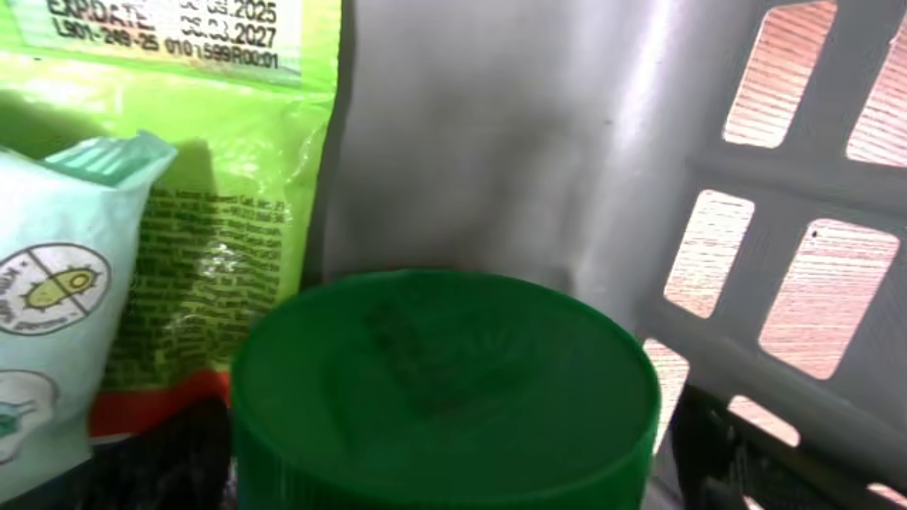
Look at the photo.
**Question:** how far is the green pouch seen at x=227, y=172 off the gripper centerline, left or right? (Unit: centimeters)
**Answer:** 4 left

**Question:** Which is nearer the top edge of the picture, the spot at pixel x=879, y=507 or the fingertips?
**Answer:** the fingertips

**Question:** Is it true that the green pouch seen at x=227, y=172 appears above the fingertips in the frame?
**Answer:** yes

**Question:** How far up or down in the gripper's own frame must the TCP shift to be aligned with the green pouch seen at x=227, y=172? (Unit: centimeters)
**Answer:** 5 up

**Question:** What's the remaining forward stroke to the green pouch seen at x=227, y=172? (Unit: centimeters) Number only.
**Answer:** 1

